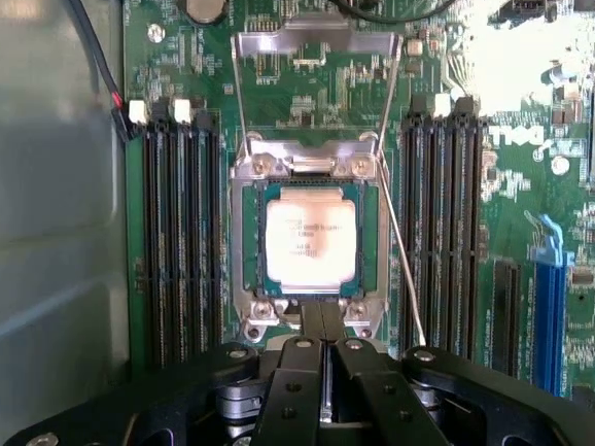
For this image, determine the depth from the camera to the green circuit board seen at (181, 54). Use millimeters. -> 197 mm
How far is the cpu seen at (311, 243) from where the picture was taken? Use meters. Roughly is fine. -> 0.19 m
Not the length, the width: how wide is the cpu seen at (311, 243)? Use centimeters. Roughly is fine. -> 4 cm
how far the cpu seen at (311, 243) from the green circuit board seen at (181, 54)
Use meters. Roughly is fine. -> 0.11 m
